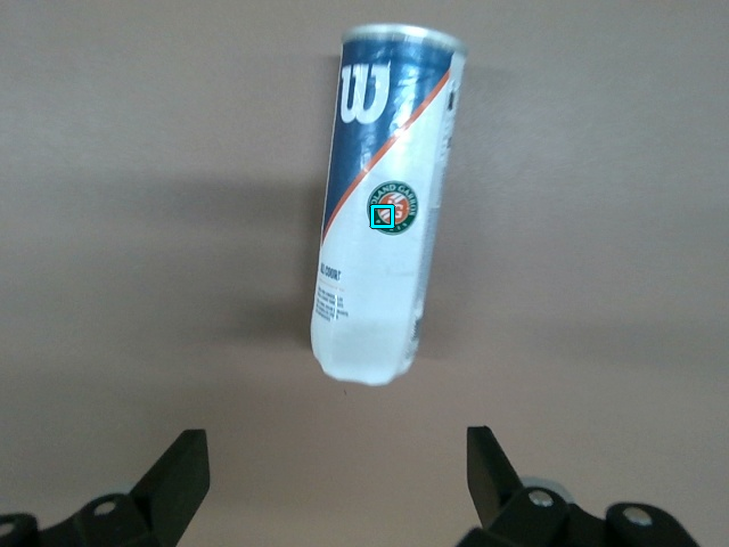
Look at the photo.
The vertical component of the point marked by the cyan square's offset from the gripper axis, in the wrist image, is three inches up.
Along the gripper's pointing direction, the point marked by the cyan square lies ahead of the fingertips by four inches.
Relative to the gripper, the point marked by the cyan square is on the right.
